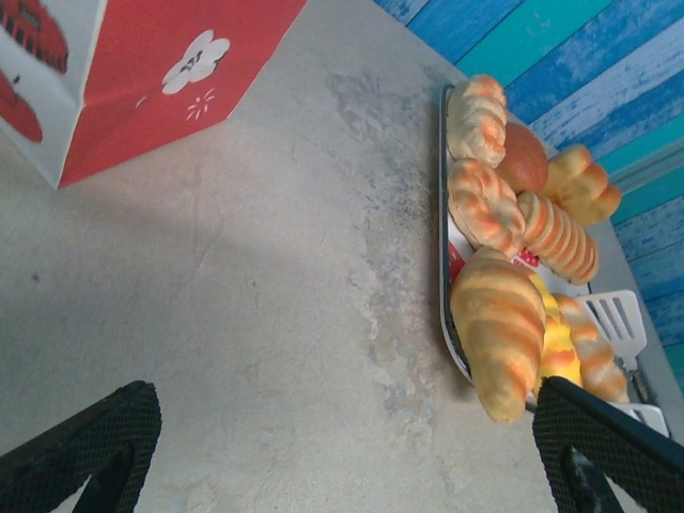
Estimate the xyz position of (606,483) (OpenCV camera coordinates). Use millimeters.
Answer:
(51, 44, 80)

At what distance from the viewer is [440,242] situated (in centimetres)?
33.1

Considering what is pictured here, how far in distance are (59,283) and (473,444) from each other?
0.260 meters

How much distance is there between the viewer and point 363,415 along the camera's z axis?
233mm

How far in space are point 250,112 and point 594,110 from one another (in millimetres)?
625

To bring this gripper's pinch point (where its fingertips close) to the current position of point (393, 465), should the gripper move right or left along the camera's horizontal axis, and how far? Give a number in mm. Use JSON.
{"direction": "right", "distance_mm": 27}

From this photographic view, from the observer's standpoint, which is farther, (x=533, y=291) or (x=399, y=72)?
(x=399, y=72)

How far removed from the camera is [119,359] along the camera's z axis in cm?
16.7

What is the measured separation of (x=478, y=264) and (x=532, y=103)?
0.462m

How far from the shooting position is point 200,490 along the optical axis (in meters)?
0.167

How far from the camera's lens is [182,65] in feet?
0.542

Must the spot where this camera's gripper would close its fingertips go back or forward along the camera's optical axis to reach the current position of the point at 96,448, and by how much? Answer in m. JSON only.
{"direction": "back", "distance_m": 0.022}

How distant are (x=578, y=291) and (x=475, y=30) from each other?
357 mm

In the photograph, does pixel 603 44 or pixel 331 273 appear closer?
pixel 331 273

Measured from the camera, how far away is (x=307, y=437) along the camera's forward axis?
20.6cm

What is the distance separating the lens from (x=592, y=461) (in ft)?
0.244

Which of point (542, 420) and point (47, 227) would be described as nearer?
point (542, 420)

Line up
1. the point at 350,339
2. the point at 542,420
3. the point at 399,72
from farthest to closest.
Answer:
the point at 399,72, the point at 350,339, the point at 542,420

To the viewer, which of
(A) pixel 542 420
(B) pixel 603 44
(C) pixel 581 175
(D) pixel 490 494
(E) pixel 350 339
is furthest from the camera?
(B) pixel 603 44

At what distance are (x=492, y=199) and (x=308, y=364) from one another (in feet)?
0.910

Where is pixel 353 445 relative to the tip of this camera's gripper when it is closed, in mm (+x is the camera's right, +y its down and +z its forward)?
(4, 67, 125)

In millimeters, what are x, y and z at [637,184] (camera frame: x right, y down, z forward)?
(558, -138, 785)

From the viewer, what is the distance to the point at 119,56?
0.133m

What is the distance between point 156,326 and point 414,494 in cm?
16.7

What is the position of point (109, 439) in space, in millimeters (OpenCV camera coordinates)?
(-44, 34, 77)

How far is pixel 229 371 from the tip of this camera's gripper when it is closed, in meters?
0.115

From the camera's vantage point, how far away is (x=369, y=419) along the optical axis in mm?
234
